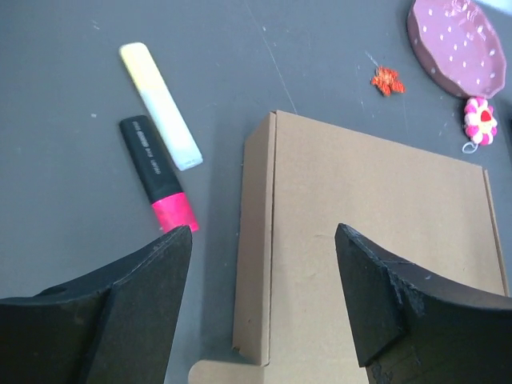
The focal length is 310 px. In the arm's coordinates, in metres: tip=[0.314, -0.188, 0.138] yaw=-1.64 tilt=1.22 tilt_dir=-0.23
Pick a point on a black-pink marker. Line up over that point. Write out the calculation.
Black-pink marker: at (168, 199)
Going straight down, the gripper lands at: (201, 258)
Gap right in the image ≈ -0.033 m
Gap up in the image ≈ 0.042 m
Image right, in the arm's axes = (cos(yaw), sin(yaw)) = (cos(-1.64), sin(-1.64)) = (-0.069, -0.998)
Image up, in the arm's axes = (-sin(yaw), cos(yaw)) = (0.998, -0.069)
Move = gap right × image right + gap up × image up = -0.033 × (-0.069, -0.998) + 0.042 × (0.998, -0.069) = (0.044, 0.030) m
Target = tip + move = (0.314, -0.188) + (0.044, 0.030) = (0.358, -0.158) m
Length of the move = √(0.044² + 0.030²) = 0.053 m
Lined up before moving (within 0.02 m)? 0.053 ≥ 0.02, so no
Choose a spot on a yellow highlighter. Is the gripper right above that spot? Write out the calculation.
Yellow highlighter: at (158, 102)
Going straight down, the gripper lands at: (201, 258)
Gap right in the image ≈ -0.049 m
Gap up in the image ≈ 0.125 m
Image right, in the arm's axes = (cos(yaw), sin(yaw)) = (cos(-1.64), sin(-1.64)) = (-0.069, -0.998)
Image up, in the arm's axes = (-sin(yaw), cos(yaw)) = (0.998, -0.069)
Move = gap right × image right + gap up × image up = -0.049 × (-0.069, -0.998) + 0.125 × (0.998, -0.069) = (0.128, 0.040) m
Target = tip + move = (0.314, -0.188) + (0.128, 0.040) = (0.442, -0.148) m
Length of the move = √(0.128² + 0.040²) = 0.134 m
Lined up (within 0.02 m)? 0.134 ≥ 0.02, so no
